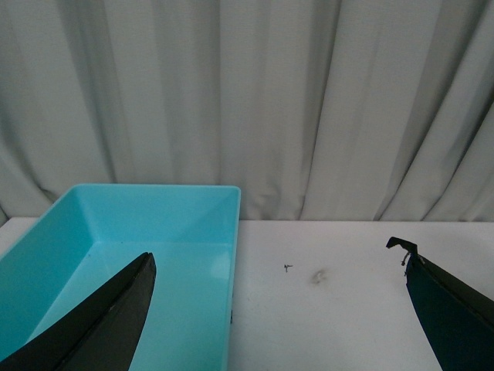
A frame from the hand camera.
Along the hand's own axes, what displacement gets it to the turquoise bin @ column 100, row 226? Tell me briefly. Move 23.3 centimetres left, 21.4 centimetres down and 30.4 centimetres forward.
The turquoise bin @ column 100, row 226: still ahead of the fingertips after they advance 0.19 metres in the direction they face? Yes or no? Yes.
